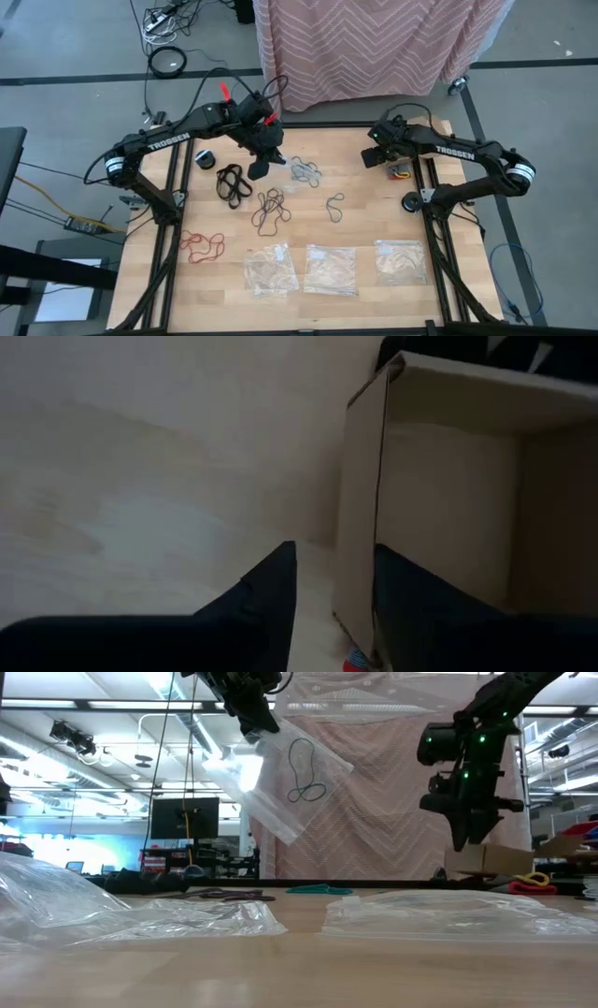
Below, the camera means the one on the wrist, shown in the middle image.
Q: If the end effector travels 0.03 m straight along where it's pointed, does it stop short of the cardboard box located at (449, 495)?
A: Yes
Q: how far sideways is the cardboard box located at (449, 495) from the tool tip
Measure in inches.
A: Roughly 3.0 in right for the cardboard box located at (449, 495).
